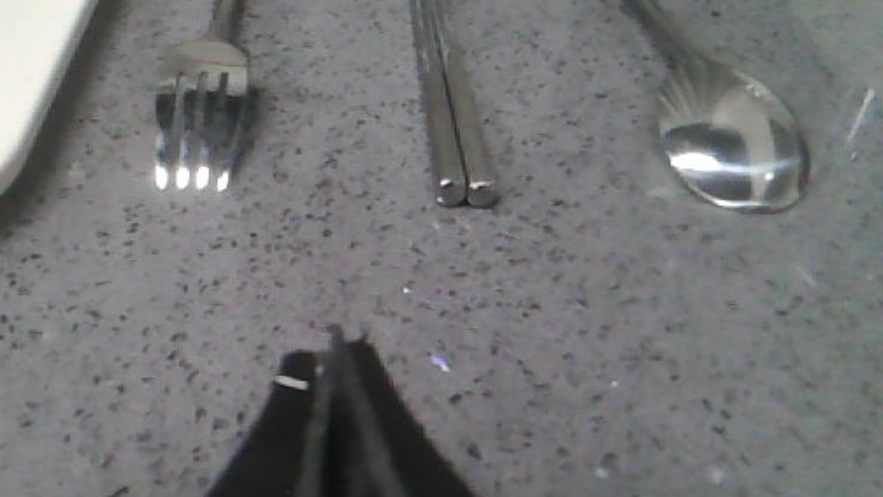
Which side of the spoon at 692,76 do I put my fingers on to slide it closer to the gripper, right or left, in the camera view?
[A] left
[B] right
B
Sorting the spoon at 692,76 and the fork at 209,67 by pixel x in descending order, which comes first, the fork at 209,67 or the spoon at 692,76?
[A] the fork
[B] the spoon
B
